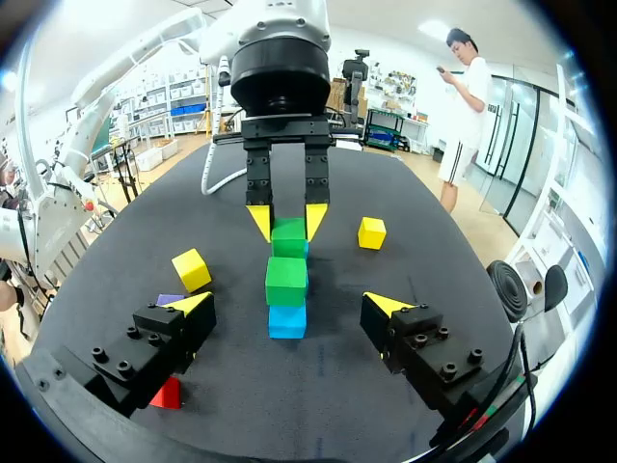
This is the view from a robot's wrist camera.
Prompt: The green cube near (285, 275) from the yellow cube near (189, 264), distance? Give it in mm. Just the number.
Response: 106

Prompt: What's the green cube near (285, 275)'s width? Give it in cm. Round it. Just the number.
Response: 3

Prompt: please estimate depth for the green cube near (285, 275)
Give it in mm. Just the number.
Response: 151

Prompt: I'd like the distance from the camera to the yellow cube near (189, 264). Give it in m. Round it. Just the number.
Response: 0.18

